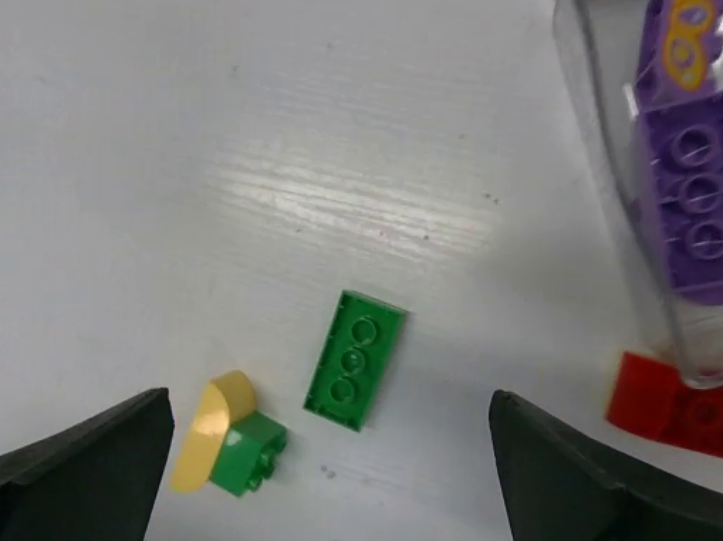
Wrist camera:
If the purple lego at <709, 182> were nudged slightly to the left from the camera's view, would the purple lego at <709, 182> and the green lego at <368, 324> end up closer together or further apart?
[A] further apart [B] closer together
[B] closer together
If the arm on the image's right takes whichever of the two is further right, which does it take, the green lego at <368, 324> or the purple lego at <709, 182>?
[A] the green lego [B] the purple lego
[B] the purple lego
